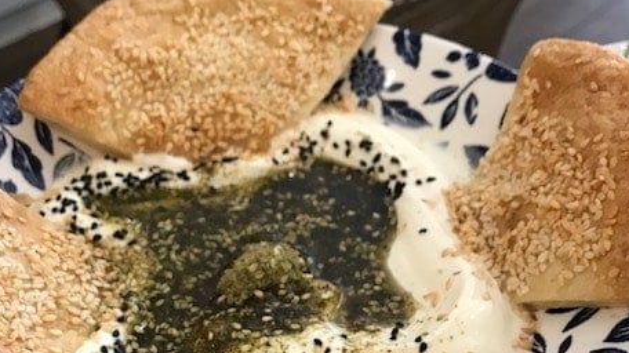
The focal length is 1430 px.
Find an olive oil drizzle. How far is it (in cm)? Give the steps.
Pixel: (248, 269)
Opposite edges: (124, 305), (395, 225)
Size in pixels = √((395 - 124)² + (305 - 225)²) = 283 px
Physical size ≈ 8.5 cm
Depth = focal length · physical size / size in pixels = 1430 · 8.5 / 283 = 43.0 cm
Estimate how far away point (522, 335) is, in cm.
40.8
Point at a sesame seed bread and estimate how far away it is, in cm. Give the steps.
Pixel: (202, 61)
Opposite edges: (22, 105), (389, 3)
Size in pixels = √((389 - 22)² + (105 - 3)²) = 381 px
Physical size ≈ 12.4 cm
Depth = focal length · physical size / size in pixels = 1430 · 12.4 / 381 = 46.5 cm
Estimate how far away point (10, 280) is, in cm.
41.7
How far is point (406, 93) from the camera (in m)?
0.472
